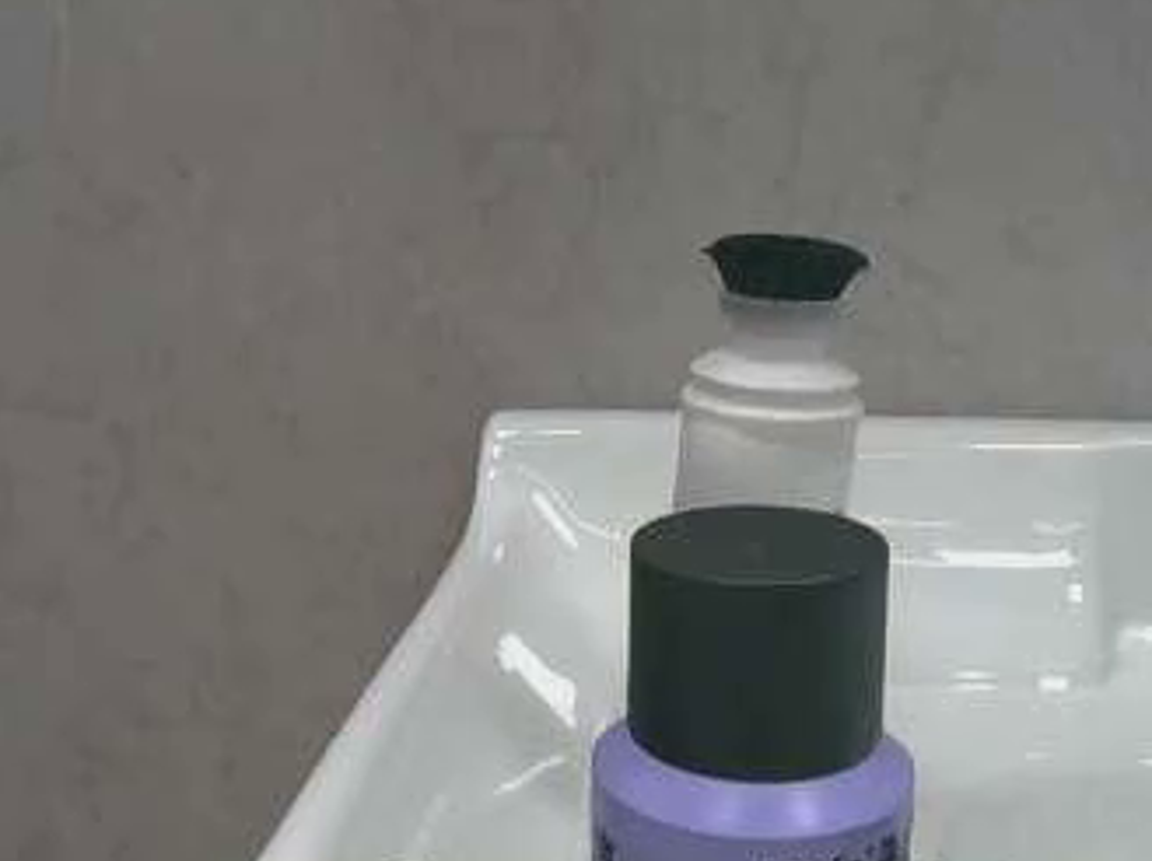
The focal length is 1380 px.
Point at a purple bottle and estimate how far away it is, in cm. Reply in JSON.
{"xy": [751, 789], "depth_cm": 17.0}
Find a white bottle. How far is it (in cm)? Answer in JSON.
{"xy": [772, 404], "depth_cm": 28.5}
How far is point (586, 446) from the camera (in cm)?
48.0
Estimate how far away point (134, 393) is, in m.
0.512
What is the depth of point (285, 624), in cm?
53.8
